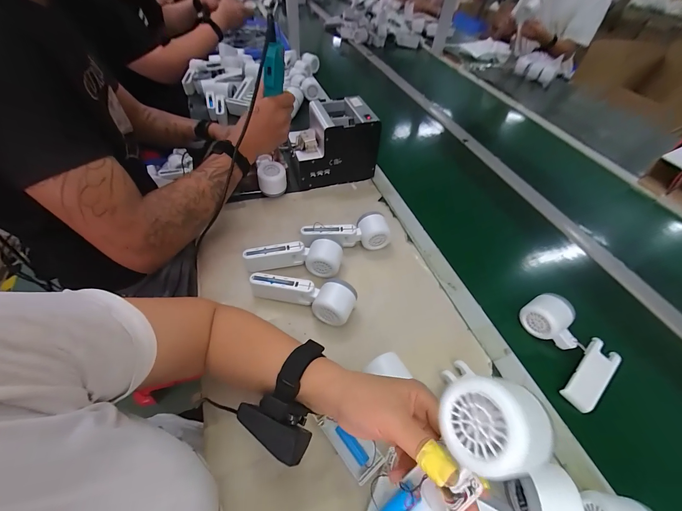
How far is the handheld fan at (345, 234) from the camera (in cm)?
56.3
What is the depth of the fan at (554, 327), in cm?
44.4
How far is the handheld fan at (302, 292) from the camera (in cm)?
47.4
